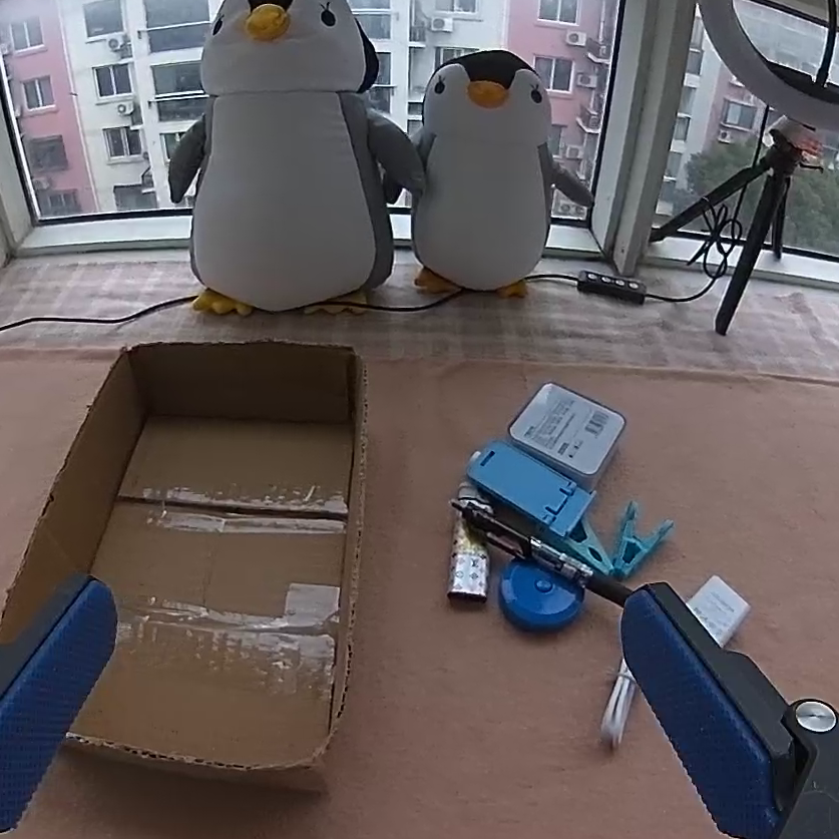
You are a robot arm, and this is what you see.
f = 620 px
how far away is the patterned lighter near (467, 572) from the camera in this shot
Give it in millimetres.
341 millimetres
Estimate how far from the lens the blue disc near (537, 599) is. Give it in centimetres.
32.3 centimetres
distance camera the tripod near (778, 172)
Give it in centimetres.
46.8 centimetres
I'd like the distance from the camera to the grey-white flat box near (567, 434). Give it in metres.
0.400 metres
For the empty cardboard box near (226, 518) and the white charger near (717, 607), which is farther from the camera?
The empty cardboard box
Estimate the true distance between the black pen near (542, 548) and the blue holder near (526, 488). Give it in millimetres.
48 millimetres
